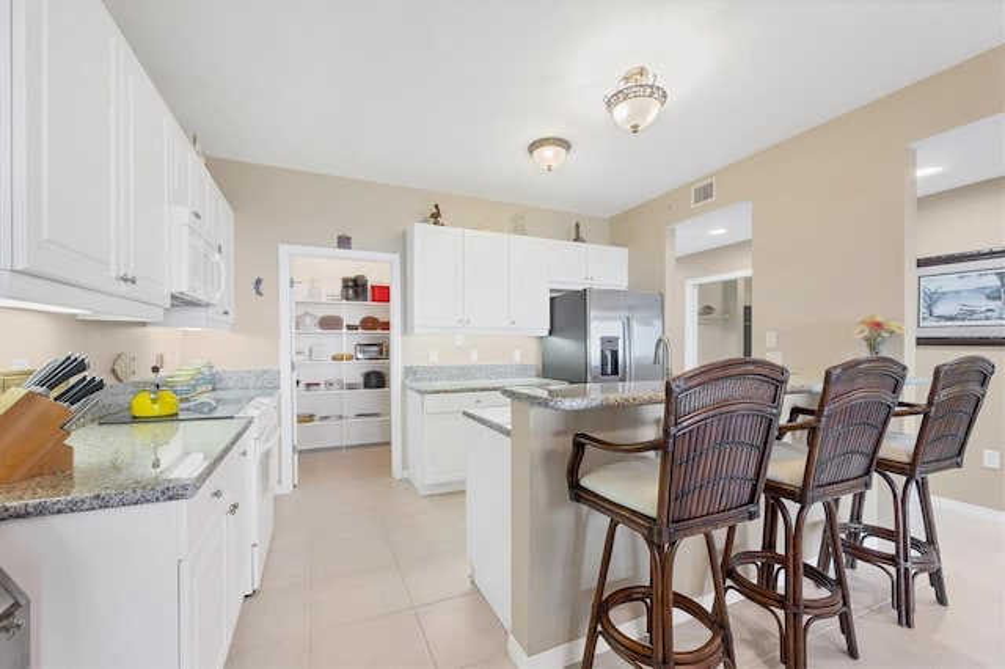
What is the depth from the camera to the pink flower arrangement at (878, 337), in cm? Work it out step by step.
Edges: (869, 354), (900, 325)
Real size across the line of sight: about 25.8 cm
Size in pixels = sqrt((900 - 869)^2 + (354 - 325)^2) = 42 px
Focal length: about 410 px
Depth = focal length * real size / size in pixels = 410 * 25.8 / 42 = 251.9 cm
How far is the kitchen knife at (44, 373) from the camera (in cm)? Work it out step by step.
Edges: (21, 385), (61, 362)
Real size across the line of sight: about 13.4 cm
Size in pixels = sqrt((61 - 21)^2 + (385 - 362)^2) = 46 px
Depth = focal length * real size / size in pixels = 410 * 13.4 / 46 = 119.4 cm
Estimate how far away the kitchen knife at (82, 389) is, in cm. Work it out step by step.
Edges: (58, 402), (102, 378)
Real size across the line of sight: about 15.6 cm
Size in pixels = sqrt((102 - 58)^2 + (402 - 378)^2) = 50 px
Depth = focal length * real size / size in pixels = 410 * 15.6 / 50 = 127.9 cm
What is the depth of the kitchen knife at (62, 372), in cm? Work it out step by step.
Edges: (36, 385), (87, 357)
Real size across the line of sight: about 17.7 cm
Size in pixels = sqrt((87 - 36)^2 + (385 - 357)^2) = 58 px
Depth = focal length * real size / size in pixels = 410 * 17.7 / 58 = 125.1 cm
